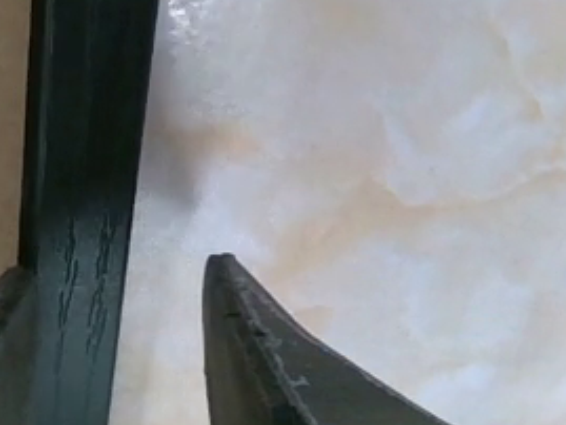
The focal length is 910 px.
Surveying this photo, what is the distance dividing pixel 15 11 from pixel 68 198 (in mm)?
32

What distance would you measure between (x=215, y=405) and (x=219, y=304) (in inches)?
0.73

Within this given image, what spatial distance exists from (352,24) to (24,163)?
5.7 centimetres

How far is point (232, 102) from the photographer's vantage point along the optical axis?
14.7cm

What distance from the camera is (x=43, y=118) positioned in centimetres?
13.5

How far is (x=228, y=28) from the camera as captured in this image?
14.0 cm

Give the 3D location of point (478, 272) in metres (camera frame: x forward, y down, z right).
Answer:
(0.183, 0.011, 0.036)

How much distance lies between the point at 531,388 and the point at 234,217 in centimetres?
8.3

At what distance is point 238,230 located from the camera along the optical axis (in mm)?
162

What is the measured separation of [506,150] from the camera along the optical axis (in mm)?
169

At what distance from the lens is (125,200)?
0.147 metres

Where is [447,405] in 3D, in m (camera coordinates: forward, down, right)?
(0.201, 0.040, 0.033)

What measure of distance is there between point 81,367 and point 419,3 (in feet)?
0.280

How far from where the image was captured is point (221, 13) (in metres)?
0.138

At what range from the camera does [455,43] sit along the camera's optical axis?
0.503 feet

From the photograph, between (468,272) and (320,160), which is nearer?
(320,160)

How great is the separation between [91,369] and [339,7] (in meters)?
0.077

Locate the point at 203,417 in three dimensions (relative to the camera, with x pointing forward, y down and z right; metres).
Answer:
(0.184, 0.041, -0.017)

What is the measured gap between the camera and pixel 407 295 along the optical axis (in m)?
0.181
